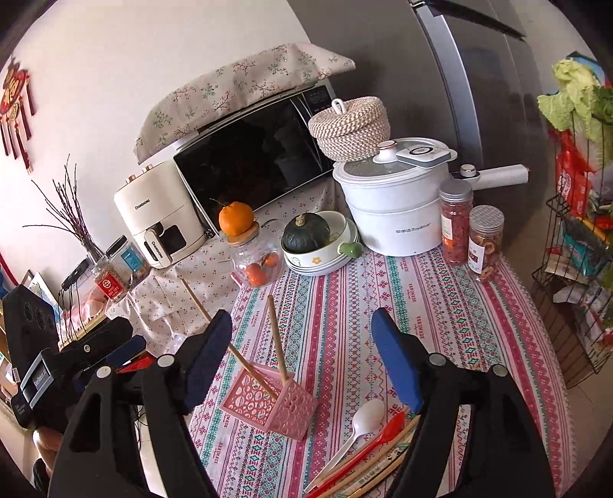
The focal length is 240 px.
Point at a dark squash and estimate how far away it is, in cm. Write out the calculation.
Position in the image: (307, 232)
Opposite edges: (282, 239), (328, 226)
Size in pixels = sqrt((328 - 282)^2 + (239 - 226)^2) = 48 px
Actual size: about 10.1 cm
Depth = focal length * actual size / size in pixels = 240 * 10.1 / 48 = 50.5 cm
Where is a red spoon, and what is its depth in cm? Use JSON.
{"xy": [394, 426], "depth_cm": 20.9}
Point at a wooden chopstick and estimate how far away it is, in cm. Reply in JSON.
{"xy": [243, 362], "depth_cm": 26.4}
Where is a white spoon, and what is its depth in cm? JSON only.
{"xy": [369, 415], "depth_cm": 23.4}
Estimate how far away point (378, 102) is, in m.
0.367
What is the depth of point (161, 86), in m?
0.593
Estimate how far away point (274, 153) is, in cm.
57.6
